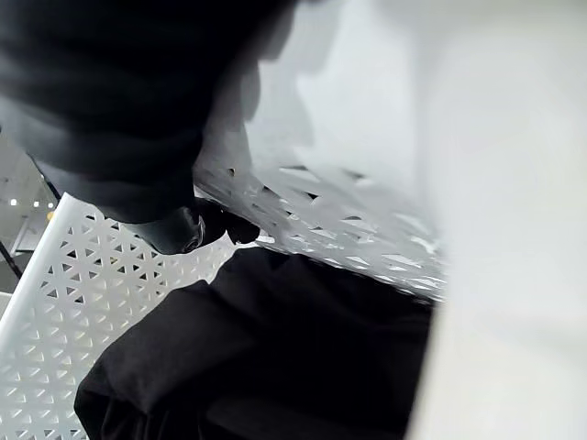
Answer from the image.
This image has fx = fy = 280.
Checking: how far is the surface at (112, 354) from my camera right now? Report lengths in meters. 0.142
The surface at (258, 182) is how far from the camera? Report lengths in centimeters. 7.2
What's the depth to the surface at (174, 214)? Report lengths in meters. 0.079
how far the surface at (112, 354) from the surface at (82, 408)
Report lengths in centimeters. 3.1
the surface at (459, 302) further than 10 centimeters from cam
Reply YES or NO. NO
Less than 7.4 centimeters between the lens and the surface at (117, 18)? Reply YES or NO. YES
